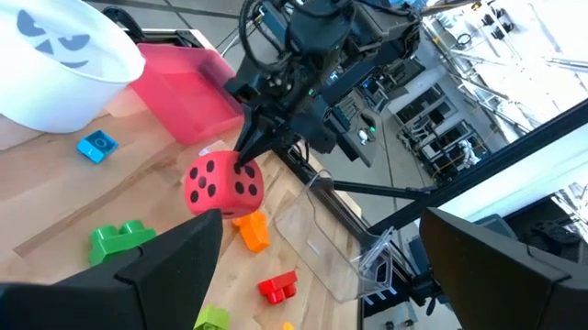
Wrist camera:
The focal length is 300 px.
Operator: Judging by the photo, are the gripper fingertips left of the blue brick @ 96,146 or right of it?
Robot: right
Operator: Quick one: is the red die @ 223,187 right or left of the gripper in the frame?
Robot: left
